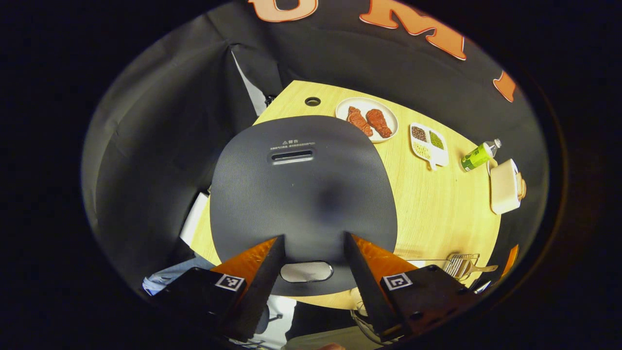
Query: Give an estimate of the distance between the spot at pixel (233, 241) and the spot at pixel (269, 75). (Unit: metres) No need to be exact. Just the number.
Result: 0.99
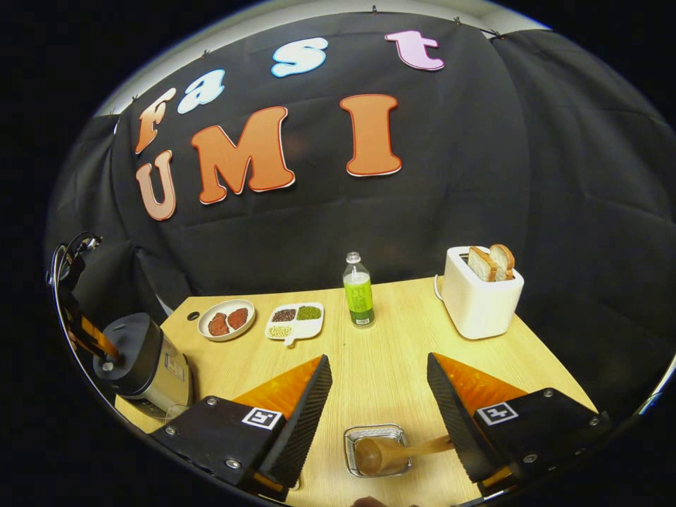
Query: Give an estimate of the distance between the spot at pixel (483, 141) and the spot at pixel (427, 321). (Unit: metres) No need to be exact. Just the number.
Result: 0.65
